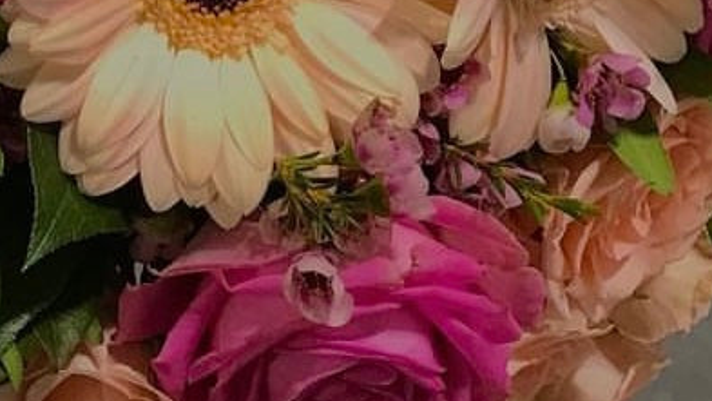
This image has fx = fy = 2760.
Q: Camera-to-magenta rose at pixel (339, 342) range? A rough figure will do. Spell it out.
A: Five hundred four millimetres
